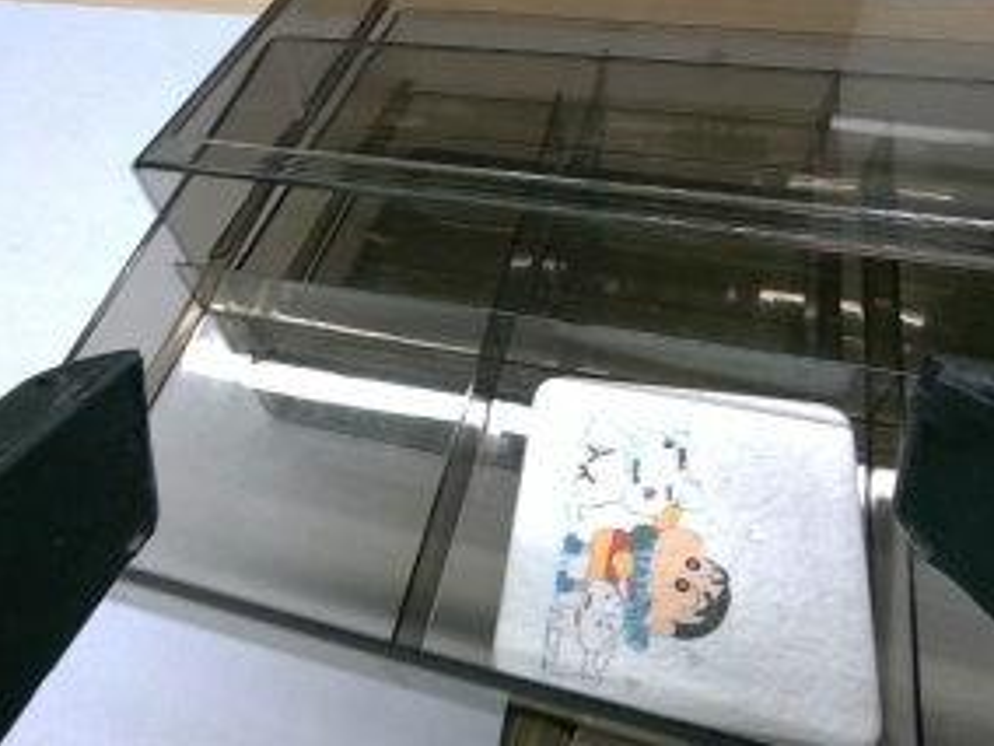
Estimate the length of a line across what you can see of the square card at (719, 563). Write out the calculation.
True size ≈ 5.6 cm
Opposite edges: (513, 542), (864, 579)
Size in the image = √((864 - 513)² + (579 - 542)²) = 353 px
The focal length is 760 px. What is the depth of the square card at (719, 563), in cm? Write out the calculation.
Distance from the camera = focal length · true size / size in the image = 760 · 5.6 / 353 = 12.1 cm
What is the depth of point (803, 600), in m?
0.120
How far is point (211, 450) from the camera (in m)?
0.235
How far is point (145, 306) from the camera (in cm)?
15.9
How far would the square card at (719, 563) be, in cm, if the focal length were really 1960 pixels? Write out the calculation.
Distance from the camera = focal length · true size / size in the image = 1960 · 5.6 / 353 = 31.1 cm
